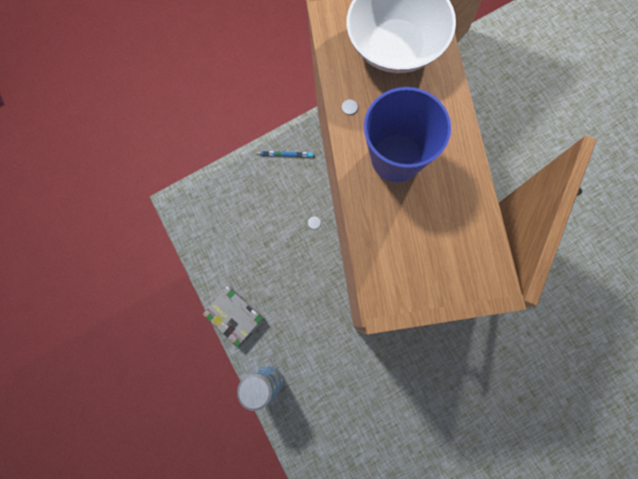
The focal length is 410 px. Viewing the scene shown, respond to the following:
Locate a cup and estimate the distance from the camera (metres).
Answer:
[406,132], 0.485 metres

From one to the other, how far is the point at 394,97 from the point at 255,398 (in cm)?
46.4

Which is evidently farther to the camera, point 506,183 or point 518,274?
point 506,183

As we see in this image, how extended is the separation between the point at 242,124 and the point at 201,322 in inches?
28.84

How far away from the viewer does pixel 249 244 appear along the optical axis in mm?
804

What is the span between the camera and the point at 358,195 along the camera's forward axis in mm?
484

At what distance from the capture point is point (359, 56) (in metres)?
0.52

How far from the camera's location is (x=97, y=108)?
1.57 meters

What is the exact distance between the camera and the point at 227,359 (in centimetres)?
135.7

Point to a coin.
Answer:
[349,107]

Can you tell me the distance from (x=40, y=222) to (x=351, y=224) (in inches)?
57.33

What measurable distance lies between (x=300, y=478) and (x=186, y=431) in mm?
748

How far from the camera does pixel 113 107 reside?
157.0cm

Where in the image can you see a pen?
(285, 153)

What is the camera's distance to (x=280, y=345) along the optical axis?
0.76 metres

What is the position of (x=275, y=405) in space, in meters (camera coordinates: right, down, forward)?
(-0.078, 0.299, 0.740)

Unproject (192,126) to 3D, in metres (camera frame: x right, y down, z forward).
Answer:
(-0.472, -0.422, 1.537)

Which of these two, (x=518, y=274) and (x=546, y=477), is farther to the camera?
(x=546, y=477)

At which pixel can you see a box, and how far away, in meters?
(233,316), 0.749 meters

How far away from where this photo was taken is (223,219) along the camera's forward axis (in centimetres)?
81.7

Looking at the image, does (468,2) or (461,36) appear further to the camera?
(461,36)
